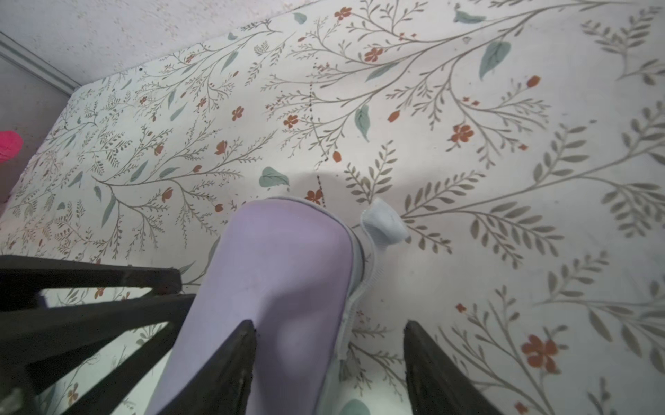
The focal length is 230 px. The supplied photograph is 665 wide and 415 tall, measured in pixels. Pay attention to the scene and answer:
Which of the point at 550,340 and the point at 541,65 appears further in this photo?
the point at 541,65

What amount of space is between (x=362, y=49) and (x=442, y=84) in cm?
8.5

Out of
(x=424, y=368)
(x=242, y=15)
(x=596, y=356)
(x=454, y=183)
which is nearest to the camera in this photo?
(x=424, y=368)

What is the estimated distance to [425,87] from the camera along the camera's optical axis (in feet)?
0.571

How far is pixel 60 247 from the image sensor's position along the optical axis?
289mm

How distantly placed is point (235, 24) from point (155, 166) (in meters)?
0.214

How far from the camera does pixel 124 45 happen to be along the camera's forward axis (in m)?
0.424

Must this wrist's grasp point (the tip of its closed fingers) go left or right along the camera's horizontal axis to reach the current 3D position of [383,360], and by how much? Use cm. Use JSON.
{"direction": "right", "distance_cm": 2.8}

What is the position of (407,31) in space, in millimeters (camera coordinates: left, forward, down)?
(-67, 201, -139)

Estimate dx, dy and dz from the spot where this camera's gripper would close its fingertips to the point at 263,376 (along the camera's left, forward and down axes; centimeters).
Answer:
(2.9, 0.4, 1.9)

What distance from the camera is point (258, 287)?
4.52 inches

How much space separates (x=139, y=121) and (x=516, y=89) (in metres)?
0.435

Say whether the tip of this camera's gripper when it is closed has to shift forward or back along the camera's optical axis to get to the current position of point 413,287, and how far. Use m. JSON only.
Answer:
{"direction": "forward", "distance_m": 0.034}

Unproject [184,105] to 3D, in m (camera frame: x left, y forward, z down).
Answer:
(0.186, 0.298, -0.117)

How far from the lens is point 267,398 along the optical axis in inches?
3.81

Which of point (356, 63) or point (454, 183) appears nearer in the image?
point (454, 183)

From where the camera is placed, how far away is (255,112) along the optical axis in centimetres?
23.9

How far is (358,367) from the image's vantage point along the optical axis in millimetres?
124

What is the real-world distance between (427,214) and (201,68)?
34.2 cm

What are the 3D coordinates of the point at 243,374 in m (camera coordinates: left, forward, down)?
(0.031, 0.084, 0.058)

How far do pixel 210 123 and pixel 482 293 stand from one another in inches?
11.26

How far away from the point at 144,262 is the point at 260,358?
19.0 cm

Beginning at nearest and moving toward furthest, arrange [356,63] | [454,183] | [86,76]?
[454,183]
[356,63]
[86,76]

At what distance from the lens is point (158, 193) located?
0.252 metres

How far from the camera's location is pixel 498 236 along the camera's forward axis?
4.88 inches

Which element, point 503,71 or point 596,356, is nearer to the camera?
point 596,356

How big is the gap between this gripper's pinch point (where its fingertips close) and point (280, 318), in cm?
2.7
